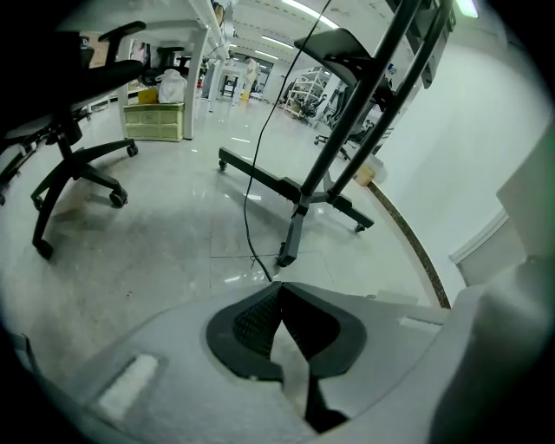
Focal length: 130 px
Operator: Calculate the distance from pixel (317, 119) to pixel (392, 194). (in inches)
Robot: 145.8 inches.
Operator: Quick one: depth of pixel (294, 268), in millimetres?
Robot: 415 millimetres.
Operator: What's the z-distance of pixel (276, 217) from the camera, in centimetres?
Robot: 53.1 centimetres.
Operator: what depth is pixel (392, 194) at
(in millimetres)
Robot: 1146 millimetres.
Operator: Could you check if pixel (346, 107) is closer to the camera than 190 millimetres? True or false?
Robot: False.
